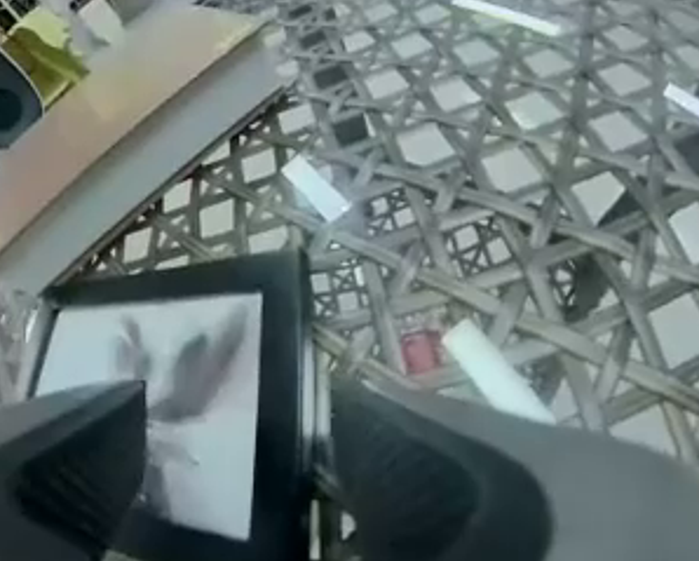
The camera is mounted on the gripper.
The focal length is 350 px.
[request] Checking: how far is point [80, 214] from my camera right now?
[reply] Roughly 15.2 centimeters from the viewpoint.
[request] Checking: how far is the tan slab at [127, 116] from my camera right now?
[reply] Roughly 14.4 centimeters from the viewpoint.
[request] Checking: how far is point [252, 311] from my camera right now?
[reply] Roughly 13.2 centimeters from the viewpoint.
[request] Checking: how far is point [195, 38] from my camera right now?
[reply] Roughly 16.2 centimeters from the viewpoint.
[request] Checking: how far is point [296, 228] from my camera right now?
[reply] Roughly 16.7 centimeters from the viewpoint.
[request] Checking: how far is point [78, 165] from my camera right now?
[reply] Roughly 13.7 centimeters from the viewpoint.
